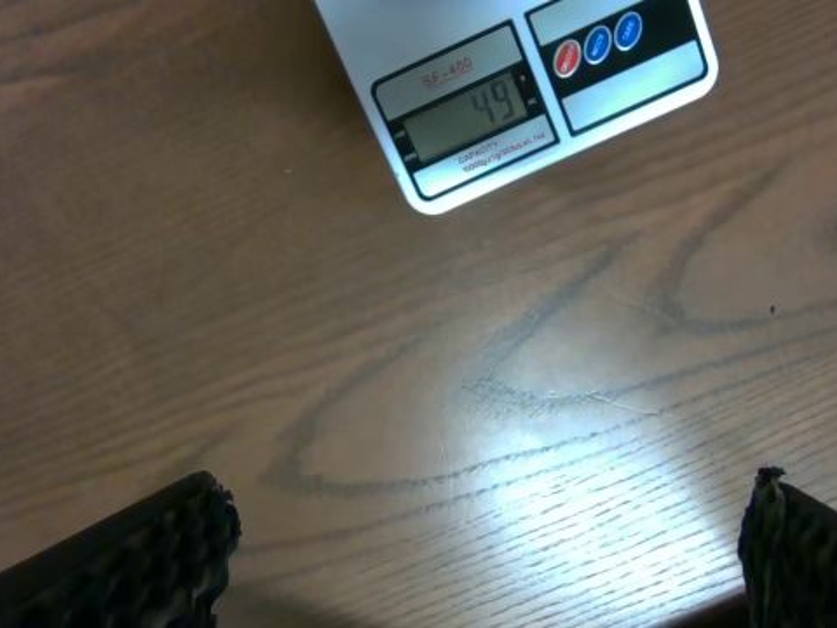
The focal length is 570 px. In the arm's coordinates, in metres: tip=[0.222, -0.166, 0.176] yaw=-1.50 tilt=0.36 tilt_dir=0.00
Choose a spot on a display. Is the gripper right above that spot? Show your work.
Display: at (483, 110)
Going straight down, the gripper lands at: (481, 347)
Gap right in the image ≈ 0.000 m
Gap up in the image ≈ 0.108 m
Image right, in the arm's axes = (cos(yaw), sin(yaw)) = (cos(-1.50), sin(-1.50)) = (0.071, -0.997)
Image up, in the arm's axes = (-sin(yaw), cos(yaw)) = (0.997, 0.071)
Move = gap right · image right + gap up · image up = 0.000 · (0.071, -0.997) + 0.108 · (0.997, 0.071) = (0.108, 0.008) m
New position = tip + move = (0.222, -0.166) + (0.108, 0.008) = (0.330, -0.158) m
Length of the move = √(0.108² + 0.008²) = 0.108 m
Lined up (within 0.02 m)? 0.108 ≥ 0.02, so no
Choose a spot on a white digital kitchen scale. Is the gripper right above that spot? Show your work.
White digital kitchen scale: at (499, 81)
Going straight down, the gripper lands at: (481, 347)
Gap right in the image ≈ 0.006 m
Gap up in the image ≈ 0.121 m
Image right, in the arm's axes = (cos(yaw), sin(yaw)) = (cos(-1.50), sin(-1.50)) = (0.071, -0.997)
Image up, in the arm's axes = (-sin(yaw), cos(yaw)) = (0.997, 0.071)
Move = gap right · image right + gap up · image up = 0.006 · (0.071, -0.997) + 0.121 · (0.997, 0.071) = (0.121, 0.003) m
New position = tip + move = (0.222, -0.166) + (0.121, 0.003) = (0.343, -0.163) m
Length of the move = √(0.121² + 0.003²) = 0.121 m
Lined up (within 0.02 m)? 0.121 ≥ 0.02, so no
